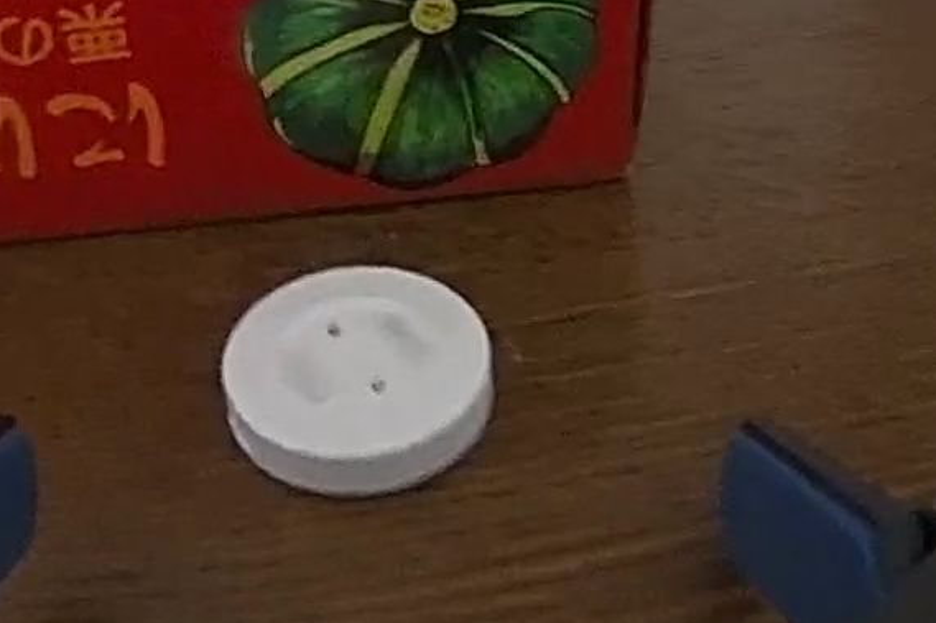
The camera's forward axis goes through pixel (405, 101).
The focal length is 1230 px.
(1) Estimate the offset from the camera to the white puck in millimeters, expressed along x right, y down, z forward.
Solution: (-4, 34, 177)
